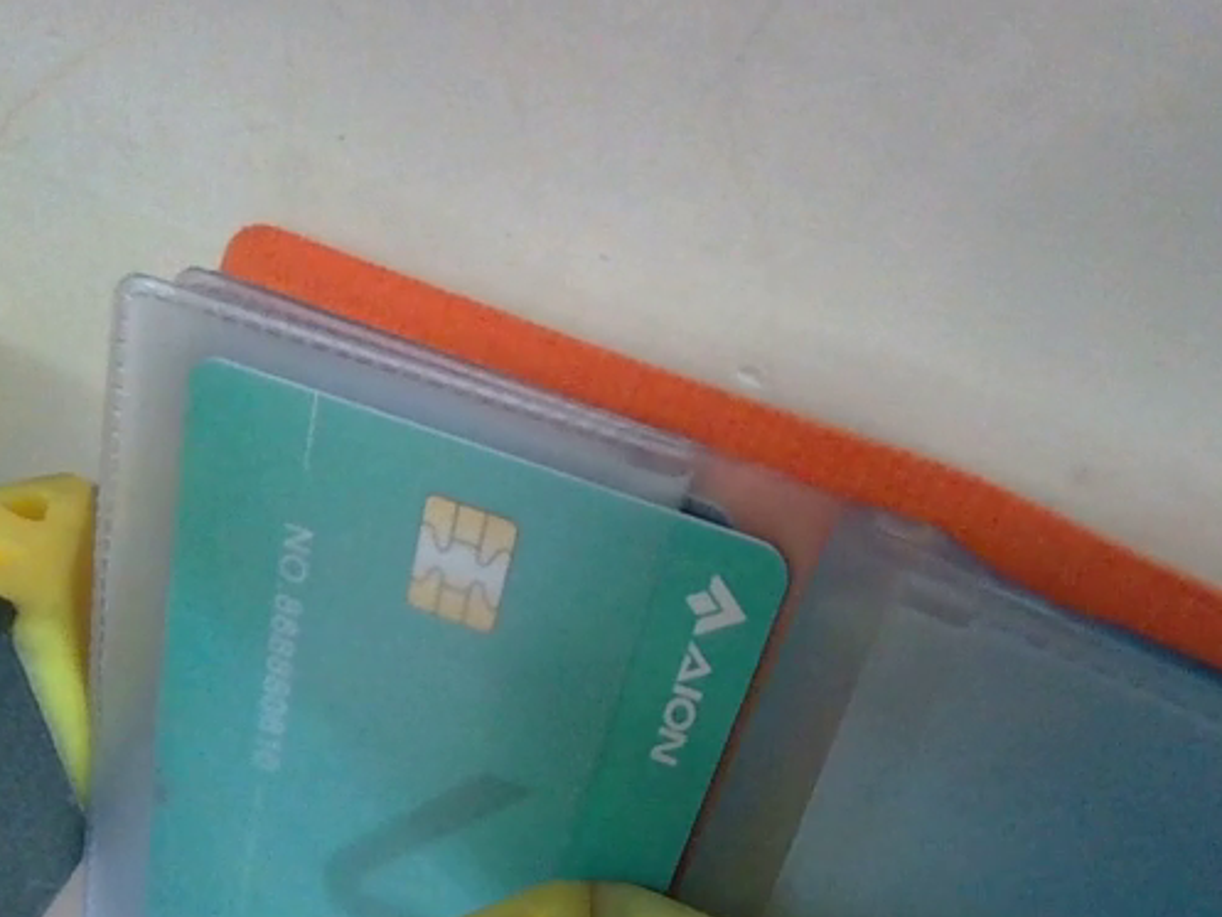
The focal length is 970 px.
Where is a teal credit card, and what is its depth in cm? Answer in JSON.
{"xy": [461, 669], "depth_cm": 8.5}
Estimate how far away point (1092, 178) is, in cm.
6.4
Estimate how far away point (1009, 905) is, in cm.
7.4
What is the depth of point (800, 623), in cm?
7.5
